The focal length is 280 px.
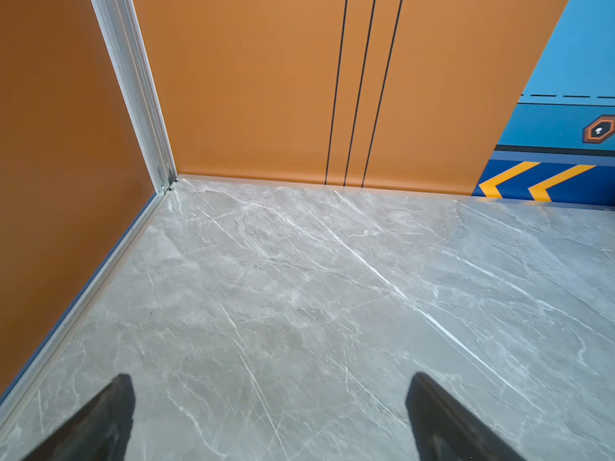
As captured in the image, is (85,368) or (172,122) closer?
(85,368)

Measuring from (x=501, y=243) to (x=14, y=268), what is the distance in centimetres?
64.3

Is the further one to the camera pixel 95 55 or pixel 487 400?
pixel 95 55

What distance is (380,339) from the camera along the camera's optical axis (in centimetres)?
32.9

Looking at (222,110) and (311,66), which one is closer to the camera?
(311,66)

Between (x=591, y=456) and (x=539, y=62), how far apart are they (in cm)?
44.3

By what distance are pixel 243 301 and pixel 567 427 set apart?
0.33m

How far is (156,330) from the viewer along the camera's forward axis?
1.026 ft

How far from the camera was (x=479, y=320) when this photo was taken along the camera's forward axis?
360mm

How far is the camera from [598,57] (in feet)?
1.43

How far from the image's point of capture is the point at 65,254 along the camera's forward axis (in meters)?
0.35

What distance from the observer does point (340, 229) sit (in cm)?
45.8

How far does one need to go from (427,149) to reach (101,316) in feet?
1.83

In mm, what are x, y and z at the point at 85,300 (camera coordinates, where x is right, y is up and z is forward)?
(-319, -94, 368)

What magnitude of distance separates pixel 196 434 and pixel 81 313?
9.06 inches

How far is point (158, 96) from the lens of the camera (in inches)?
19.00

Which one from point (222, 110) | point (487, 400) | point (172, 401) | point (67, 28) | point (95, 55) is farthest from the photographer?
point (222, 110)

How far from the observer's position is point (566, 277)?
41.8 cm

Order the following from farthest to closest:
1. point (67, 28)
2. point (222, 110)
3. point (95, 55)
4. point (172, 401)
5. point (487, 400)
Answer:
1. point (222, 110)
2. point (95, 55)
3. point (67, 28)
4. point (487, 400)
5. point (172, 401)

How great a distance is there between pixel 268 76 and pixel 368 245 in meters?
0.30

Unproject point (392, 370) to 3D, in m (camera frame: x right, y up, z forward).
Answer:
(0.085, -0.136, 0.307)

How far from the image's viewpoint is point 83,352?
11.26 inches

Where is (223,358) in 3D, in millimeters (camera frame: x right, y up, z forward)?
(-93, -130, 298)
